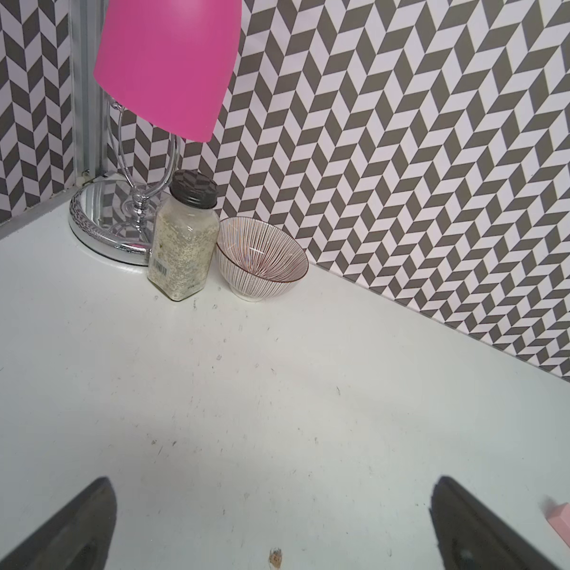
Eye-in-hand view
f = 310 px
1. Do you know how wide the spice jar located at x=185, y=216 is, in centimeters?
5.8 cm
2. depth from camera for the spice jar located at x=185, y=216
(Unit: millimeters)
287 mm
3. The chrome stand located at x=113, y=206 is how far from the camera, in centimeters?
39.0 cm
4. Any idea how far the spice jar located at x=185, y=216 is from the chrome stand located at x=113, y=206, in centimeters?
16.1 cm
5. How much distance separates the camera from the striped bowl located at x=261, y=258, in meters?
0.414 m
